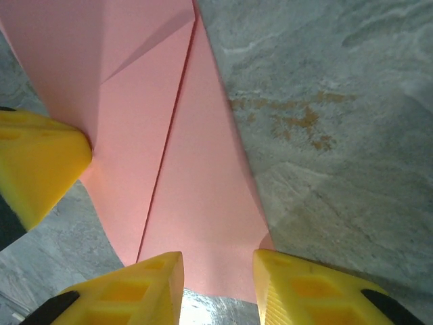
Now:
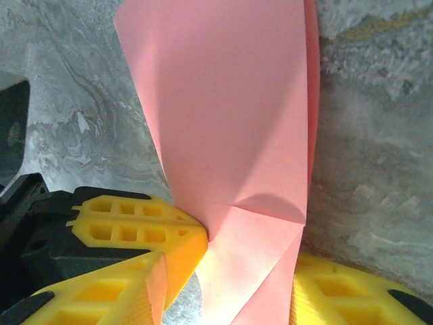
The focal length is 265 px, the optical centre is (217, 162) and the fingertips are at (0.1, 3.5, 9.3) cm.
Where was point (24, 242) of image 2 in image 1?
out of view
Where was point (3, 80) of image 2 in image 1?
out of view
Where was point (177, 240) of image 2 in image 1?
[36, 138]
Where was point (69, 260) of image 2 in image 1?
out of view
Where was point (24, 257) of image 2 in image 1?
out of view
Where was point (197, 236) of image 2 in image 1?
[68, 138]
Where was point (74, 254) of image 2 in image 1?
out of view
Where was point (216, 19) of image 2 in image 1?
out of view
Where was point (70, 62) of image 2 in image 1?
out of view
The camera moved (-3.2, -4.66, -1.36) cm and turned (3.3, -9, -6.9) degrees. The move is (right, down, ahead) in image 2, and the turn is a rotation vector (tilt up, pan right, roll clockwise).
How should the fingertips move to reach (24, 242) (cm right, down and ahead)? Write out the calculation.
Match in image 1: out of view, so can't triangulate
Depth ≈ 10.9 cm
Right of the camera ≈ -8.1 cm
Down from the camera ≈ 3.3 cm
From the fingertips = (right, down, depth) − fingertips = (-8.1, 3.3, 10.9) − (0.1, 3.5, 9.3) = (-8.2, -0.2, 1.6) cm
Would closing now pinch that exact spot? no
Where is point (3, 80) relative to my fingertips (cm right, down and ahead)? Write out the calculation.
Match in image 1: out of view, so can't triangulate
Depth ≈ 9.3 cm
Right of the camera = (x − centre x) × depth / focal length = (3 − 217) × 9.3 / 265 = -7.5 cm
Down from the camera = (y − centre y) × depth / focal length = (80 − 162) × 9.3 / 265 = -2.9 cm
From the fingertips = (right, down, depth) − fingertips = (-7.5, -2.9, 9.3) − (0.1, 3.5, 9.3) = (-7.6, -6.4, 0.0) cm
Would closing now pinch that exact spot? no
